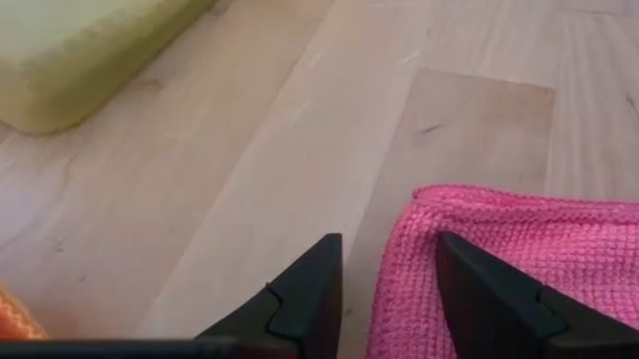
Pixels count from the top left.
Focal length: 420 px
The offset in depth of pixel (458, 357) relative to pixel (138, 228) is -3 centimeters.
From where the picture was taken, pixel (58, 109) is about 15 centimeters away.
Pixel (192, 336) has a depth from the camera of 10 centimeters.
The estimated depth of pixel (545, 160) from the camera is 11 centimeters.
